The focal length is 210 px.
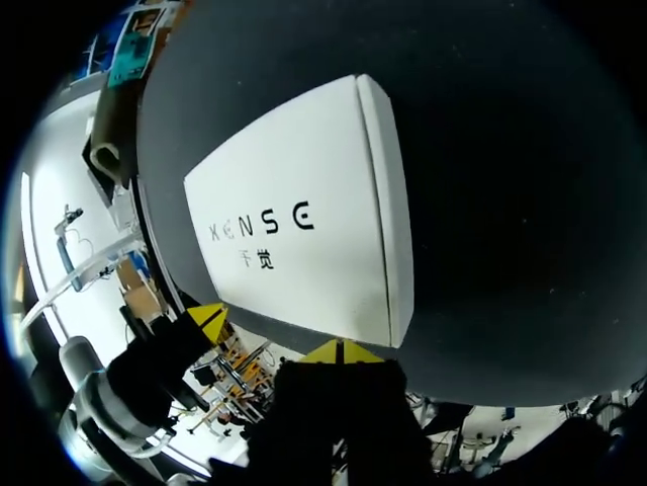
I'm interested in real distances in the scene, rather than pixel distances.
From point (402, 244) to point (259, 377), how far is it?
10.513 ft

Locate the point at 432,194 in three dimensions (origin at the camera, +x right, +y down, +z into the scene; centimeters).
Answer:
(5.3, -3.5, 10.6)

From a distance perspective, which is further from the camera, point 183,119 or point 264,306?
point 183,119

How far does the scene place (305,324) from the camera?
14.6 cm

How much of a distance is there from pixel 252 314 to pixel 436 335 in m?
0.237

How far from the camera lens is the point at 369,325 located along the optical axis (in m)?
0.116

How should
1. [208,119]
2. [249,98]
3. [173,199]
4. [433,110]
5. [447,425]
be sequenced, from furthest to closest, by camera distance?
[447,425] > [173,199] > [208,119] > [249,98] > [433,110]

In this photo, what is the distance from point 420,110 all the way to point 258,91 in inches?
5.25

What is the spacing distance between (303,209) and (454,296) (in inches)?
4.21

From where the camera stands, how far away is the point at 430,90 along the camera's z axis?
80 millimetres

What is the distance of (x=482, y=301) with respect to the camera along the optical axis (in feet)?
0.367

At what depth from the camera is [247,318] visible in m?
0.291

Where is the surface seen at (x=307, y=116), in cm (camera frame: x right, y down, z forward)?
(-1.4, -6.6, 8.3)

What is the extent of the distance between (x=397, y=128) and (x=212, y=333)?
237 mm

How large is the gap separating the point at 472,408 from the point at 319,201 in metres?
1.081

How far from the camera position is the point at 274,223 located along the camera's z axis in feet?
0.392

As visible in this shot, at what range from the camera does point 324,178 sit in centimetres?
9.3

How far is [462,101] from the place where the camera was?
0.242 feet

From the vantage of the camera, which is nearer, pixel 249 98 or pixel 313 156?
pixel 313 156

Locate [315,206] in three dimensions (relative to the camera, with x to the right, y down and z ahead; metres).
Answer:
(-0.010, -0.025, 0.100)

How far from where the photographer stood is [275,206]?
0.114 metres

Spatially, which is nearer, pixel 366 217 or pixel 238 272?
pixel 366 217

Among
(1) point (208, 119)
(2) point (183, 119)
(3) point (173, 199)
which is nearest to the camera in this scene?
(1) point (208, 119)
